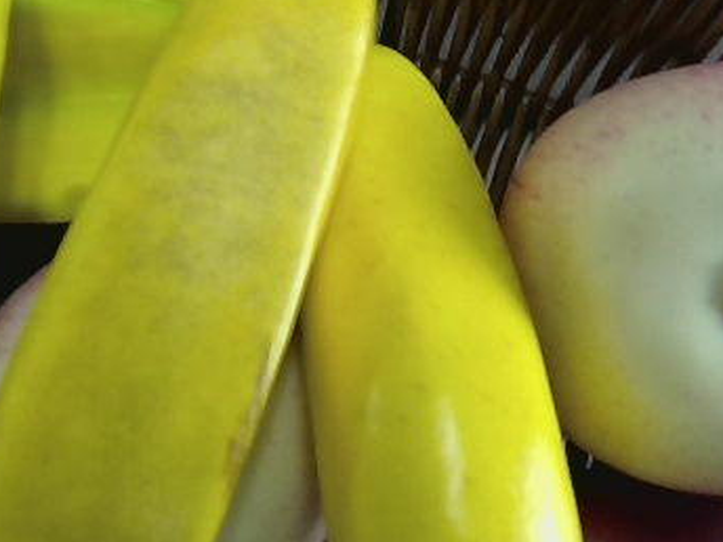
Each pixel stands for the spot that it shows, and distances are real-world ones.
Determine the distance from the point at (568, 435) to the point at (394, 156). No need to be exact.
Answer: 6 cm
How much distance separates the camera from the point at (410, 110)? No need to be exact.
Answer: 17 cm
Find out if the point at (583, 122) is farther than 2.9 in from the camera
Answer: yes
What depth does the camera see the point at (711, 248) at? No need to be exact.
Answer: 16 cm
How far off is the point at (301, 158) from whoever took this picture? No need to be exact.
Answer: 15 cm
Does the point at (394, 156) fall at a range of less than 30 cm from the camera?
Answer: yes
